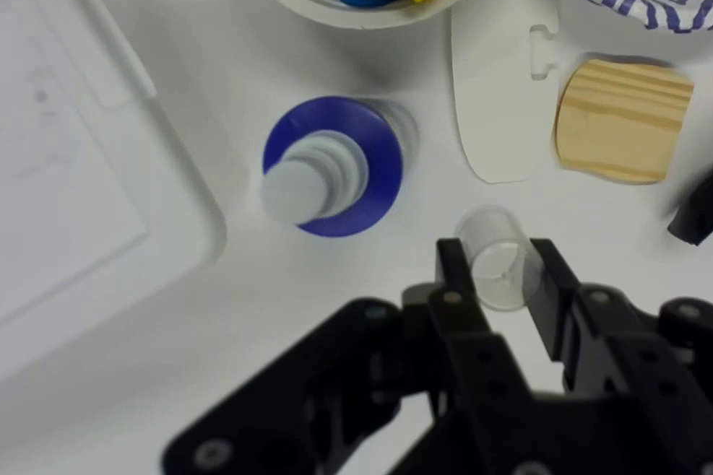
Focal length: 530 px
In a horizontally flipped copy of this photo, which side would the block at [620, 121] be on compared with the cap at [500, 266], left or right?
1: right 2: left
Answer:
2
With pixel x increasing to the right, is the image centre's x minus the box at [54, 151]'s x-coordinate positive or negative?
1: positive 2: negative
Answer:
1
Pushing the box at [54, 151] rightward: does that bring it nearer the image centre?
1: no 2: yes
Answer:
2
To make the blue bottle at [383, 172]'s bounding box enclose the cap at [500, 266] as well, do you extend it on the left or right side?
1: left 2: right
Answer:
2
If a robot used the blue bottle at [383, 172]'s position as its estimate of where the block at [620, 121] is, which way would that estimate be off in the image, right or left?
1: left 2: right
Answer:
1
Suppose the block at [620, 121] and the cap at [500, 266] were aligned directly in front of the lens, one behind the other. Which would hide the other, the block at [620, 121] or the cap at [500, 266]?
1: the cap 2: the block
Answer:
1
